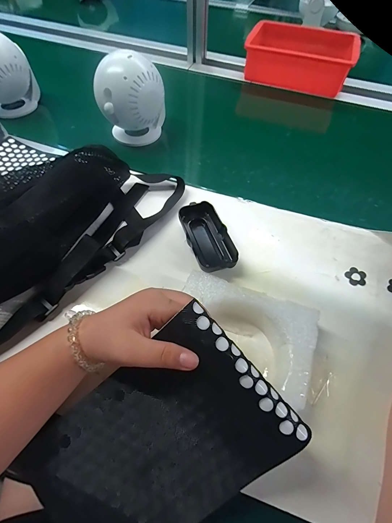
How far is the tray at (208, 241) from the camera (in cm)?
36.9
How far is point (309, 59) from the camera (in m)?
0.62
